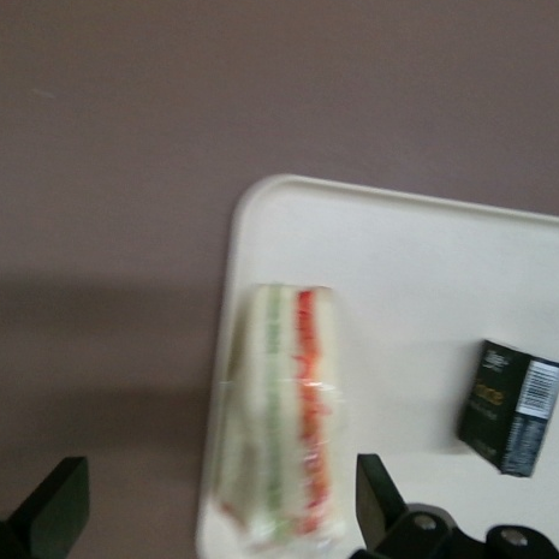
If the camera's axes are x right, y up, z backward, what are the coordinates of the smeared white-bread triangular sandwich relative to the camera, in inches? [-0.1, -2.9, -9.3]
